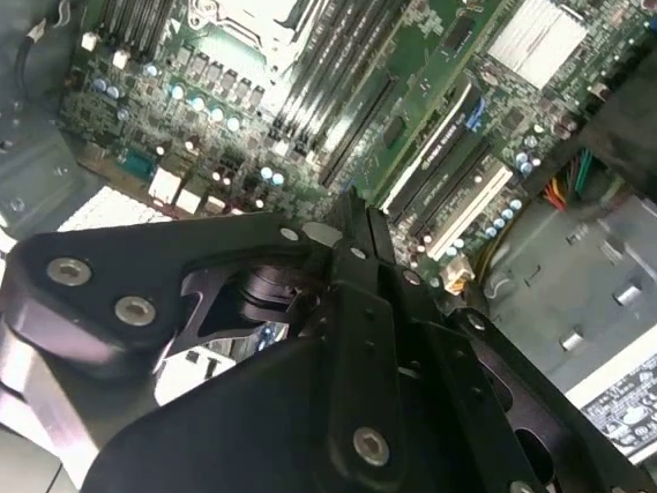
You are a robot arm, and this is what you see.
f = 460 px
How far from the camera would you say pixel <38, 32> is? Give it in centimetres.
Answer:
approx. 25.0 cm
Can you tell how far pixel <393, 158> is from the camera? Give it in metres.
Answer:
approx. 0.180 m
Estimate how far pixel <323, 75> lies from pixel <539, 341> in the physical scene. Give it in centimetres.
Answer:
approx. 21.4 cm
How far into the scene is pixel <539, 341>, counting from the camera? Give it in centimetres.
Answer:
approx. 27.4 cm
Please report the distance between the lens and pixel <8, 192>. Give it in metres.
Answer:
approx. 0.227 m
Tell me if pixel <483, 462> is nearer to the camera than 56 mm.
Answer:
no
